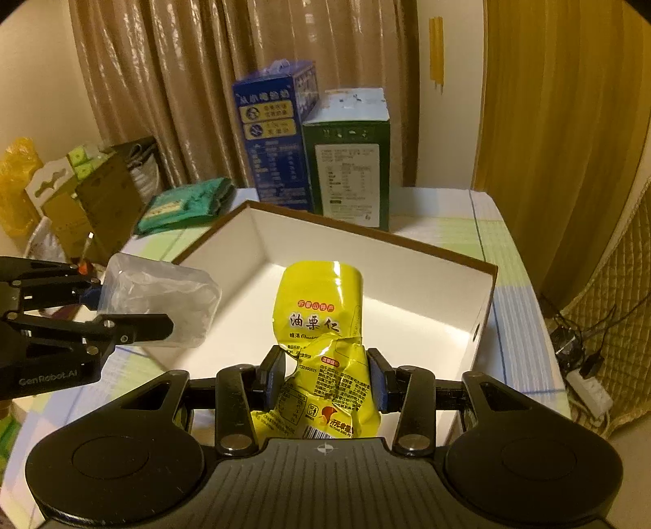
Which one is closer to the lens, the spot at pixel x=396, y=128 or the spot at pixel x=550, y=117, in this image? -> the spot at pixel x=550, y=117
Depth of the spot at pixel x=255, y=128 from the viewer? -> around 39.6 cm
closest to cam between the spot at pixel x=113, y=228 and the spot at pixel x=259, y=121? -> the spot at pixel x=259, y=121
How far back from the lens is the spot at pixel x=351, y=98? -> around 47.0 cm
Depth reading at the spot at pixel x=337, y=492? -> around 4.5 cm
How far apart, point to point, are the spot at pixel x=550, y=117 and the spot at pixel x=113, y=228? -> around 151.9 cm
